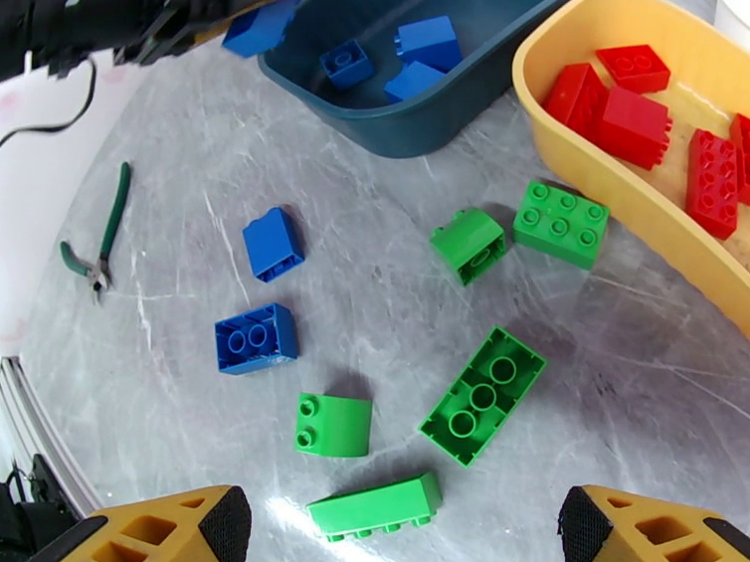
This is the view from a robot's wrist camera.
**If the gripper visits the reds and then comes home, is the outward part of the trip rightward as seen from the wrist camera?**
yes

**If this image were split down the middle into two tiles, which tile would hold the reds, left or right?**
right

